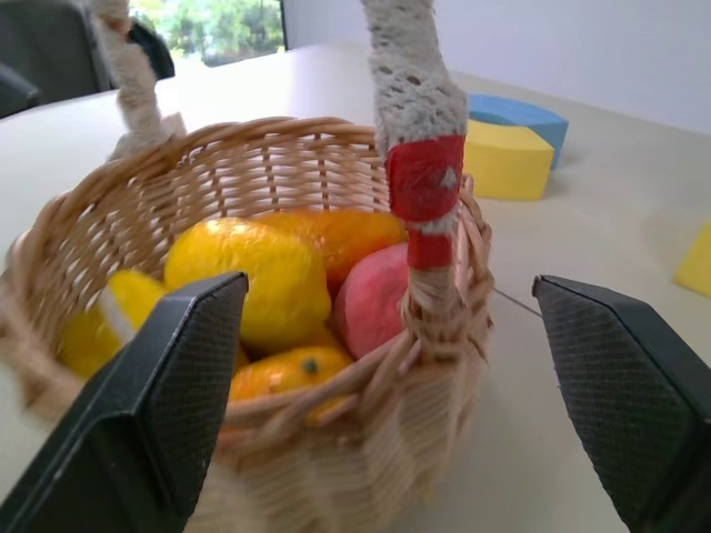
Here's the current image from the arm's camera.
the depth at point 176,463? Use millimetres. Roughly 64 millimetres.
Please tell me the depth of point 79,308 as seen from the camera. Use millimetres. Roughly 193 millimetres.
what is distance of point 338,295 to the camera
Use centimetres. Roughly 21.2 centimetres.
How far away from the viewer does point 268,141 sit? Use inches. Roughly 9.8 inches.
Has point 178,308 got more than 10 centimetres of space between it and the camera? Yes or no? No.
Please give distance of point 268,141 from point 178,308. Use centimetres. Roughly 19.2 centimetres.
